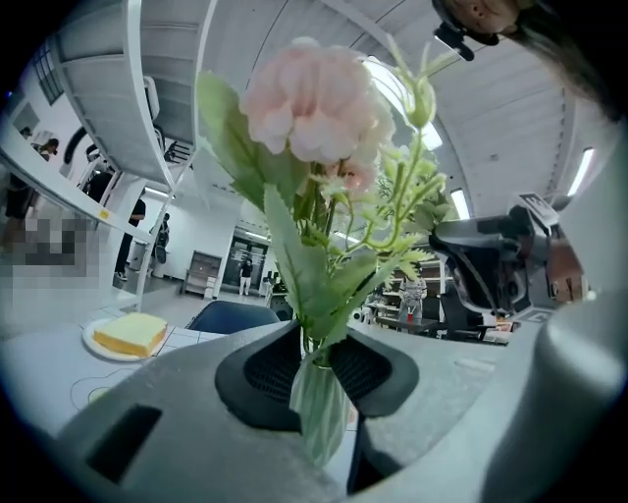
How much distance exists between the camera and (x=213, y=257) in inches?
159.56

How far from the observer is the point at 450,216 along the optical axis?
16.1 centimetres

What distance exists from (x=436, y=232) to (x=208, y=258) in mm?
5110

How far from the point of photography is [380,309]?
324.1cm

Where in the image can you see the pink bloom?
[311,104]

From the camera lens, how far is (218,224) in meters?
4.25

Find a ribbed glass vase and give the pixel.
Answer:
(322, 414)

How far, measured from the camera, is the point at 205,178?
296.3cm

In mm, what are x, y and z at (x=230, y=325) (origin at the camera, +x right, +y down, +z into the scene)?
(-298, 276, 450)

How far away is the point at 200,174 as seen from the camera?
277.1 centimetres

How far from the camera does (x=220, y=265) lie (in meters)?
4.12

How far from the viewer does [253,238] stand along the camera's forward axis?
17.704 ft

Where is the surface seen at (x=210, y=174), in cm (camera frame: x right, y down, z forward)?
(-245.8, -173.9, 288.7)
